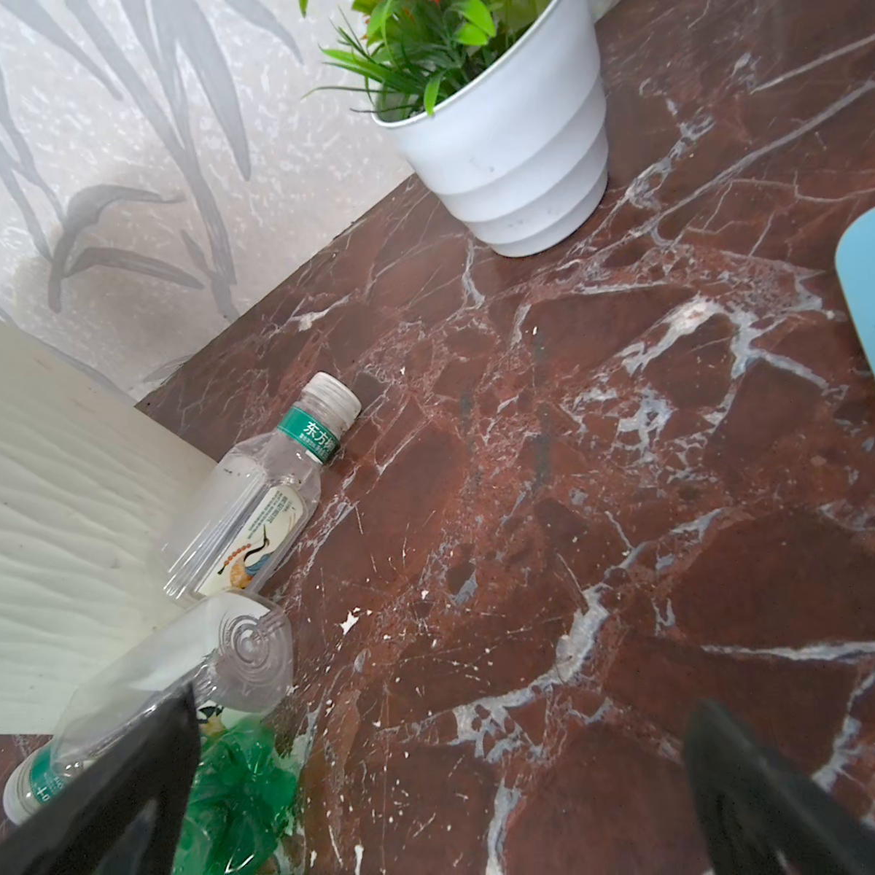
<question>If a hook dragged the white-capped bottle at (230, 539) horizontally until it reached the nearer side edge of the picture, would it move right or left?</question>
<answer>left</answer>
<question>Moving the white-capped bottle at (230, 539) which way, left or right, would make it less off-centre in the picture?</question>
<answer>right</answer>
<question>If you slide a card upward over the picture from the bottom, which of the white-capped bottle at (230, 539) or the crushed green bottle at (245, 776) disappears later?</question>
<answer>the white-capped bottle</answer>
